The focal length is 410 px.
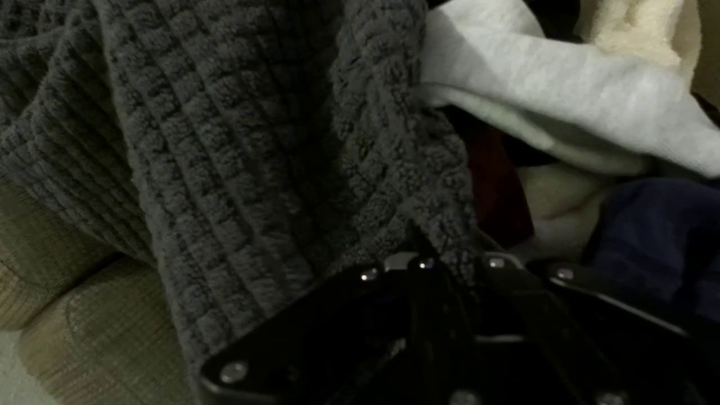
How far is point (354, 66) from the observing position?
164mm

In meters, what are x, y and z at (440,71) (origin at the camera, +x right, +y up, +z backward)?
(0.041, 0.070, -0.218)

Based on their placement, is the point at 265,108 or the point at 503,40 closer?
the point at 265,108

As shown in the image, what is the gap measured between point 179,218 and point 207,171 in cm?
2.4

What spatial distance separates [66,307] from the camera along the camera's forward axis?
0.338 metres

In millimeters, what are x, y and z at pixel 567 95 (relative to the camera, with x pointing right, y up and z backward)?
(100, 53, -202)

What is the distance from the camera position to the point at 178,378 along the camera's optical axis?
1.166 ft

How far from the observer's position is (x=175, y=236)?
0.549 feet

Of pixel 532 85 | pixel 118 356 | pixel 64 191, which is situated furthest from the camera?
pixel 118 356

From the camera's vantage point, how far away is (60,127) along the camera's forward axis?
25.7cm

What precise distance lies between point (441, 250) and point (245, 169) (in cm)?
8.2

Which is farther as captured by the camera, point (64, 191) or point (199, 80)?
point (64, 191)

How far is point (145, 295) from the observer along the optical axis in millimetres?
367

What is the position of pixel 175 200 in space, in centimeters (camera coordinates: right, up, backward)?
(-7.6, 0.1, -16.8)

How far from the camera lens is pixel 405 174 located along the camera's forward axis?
14.7 centimetres

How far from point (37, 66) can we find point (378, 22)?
244mm

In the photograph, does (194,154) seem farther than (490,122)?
No

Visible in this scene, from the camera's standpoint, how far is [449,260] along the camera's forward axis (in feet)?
0.430

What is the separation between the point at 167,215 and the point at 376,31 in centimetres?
11.2

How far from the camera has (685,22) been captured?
0.339m

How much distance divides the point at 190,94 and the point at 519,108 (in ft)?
0.514

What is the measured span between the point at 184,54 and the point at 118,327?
27.4 cm

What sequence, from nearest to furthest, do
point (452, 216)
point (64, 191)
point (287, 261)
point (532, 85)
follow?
point (452, 216) → point (287, 261) → point (532, 85) → point (64, 191)
